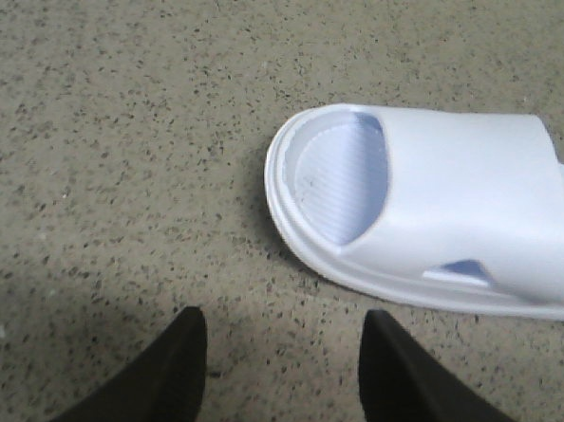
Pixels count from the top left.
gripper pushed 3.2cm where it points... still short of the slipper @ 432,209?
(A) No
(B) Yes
B
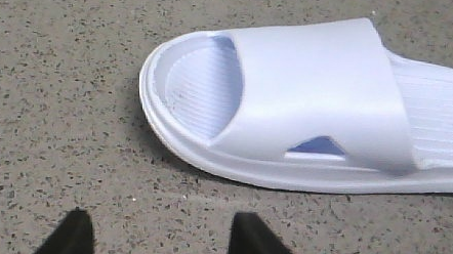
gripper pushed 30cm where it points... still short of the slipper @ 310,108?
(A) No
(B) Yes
A
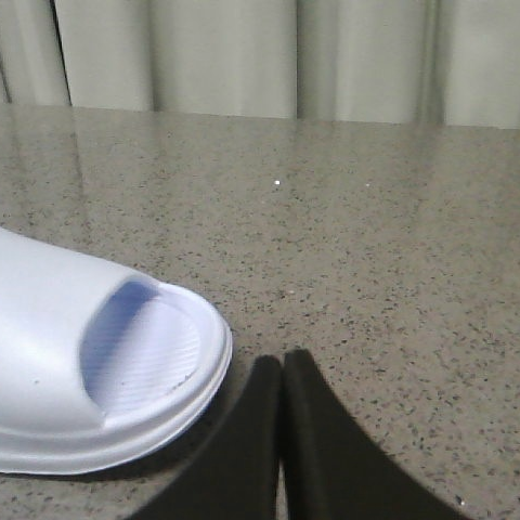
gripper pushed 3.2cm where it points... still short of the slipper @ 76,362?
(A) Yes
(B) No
A
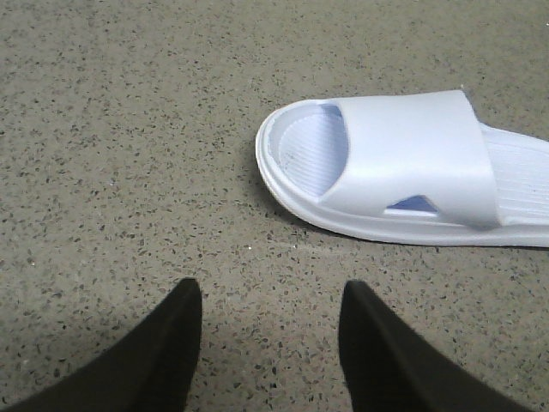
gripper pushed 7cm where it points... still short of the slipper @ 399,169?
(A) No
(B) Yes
B
